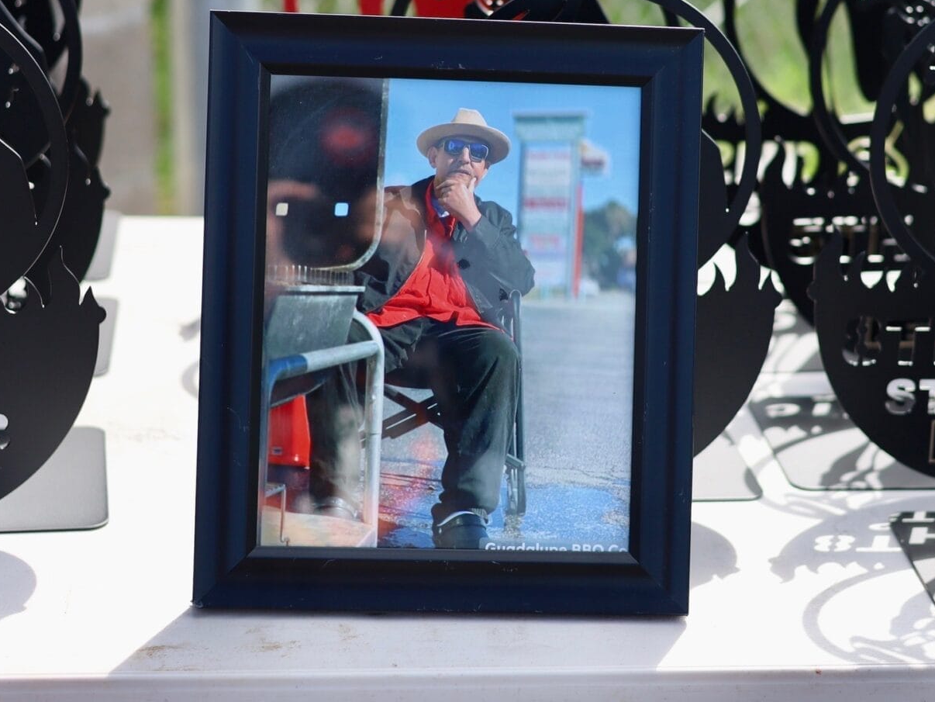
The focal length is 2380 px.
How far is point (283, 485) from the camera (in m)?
1.15
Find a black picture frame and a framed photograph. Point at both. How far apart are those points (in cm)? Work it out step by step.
Black picture frame: at (243, 316), depth ≈ 114.7 cm
Framed photograph: at (448, 316), depth ≈ 115.7 cm
Offset in the image plane ≈ 9.9 cm
Depth offset = 115.7 - 114.7 = 1.0 cm
Distance = sqrt(offset in the image plane^2 + depth offset^2) = sqrt(9.9^2 + 1.0^2) = 10.0 cm
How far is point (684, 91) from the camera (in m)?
1.17
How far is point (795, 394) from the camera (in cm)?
144.4
